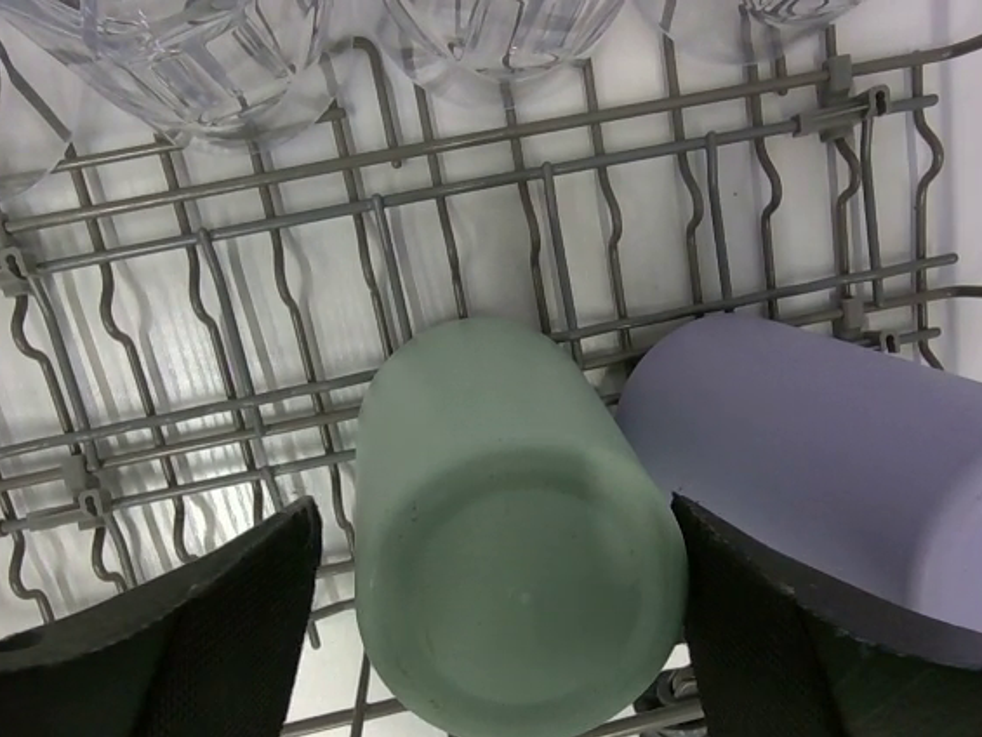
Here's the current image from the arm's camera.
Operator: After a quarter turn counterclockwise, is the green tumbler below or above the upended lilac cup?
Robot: Below.
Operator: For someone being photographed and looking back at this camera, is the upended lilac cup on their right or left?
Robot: Left.
